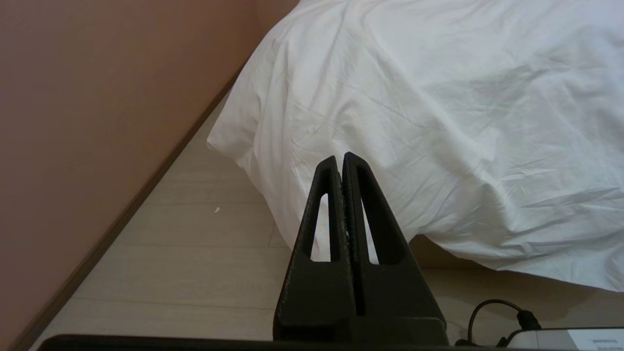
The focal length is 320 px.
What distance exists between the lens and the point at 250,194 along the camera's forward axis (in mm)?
1149

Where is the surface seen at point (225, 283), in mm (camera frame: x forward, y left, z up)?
(877, 245, -290)

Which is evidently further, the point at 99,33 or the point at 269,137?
the point at 99,33

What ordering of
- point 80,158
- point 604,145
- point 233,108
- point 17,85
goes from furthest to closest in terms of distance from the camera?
point 80,158
point 17,85
point 233,108
point 604,145

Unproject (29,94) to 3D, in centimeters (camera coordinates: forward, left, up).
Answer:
(82.7, 75.1, 22.6)

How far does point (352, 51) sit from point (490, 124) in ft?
0.725

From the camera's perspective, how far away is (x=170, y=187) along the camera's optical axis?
1247 millimetres

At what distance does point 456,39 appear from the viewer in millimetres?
453

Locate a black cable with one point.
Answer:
[528, 320]

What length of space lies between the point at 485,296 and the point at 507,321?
0.064 metres

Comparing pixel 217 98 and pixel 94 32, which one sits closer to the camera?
pixel 94 32

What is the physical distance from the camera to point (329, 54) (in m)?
0.470

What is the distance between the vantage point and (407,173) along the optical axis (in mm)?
445

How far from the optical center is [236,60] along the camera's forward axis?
6.838 feet

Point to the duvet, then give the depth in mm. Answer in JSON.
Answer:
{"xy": [438, 122], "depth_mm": 418}

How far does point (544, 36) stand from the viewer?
0.424 metres

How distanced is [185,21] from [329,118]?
56.81 inches

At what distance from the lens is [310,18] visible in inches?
21.18

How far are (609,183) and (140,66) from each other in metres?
1.413
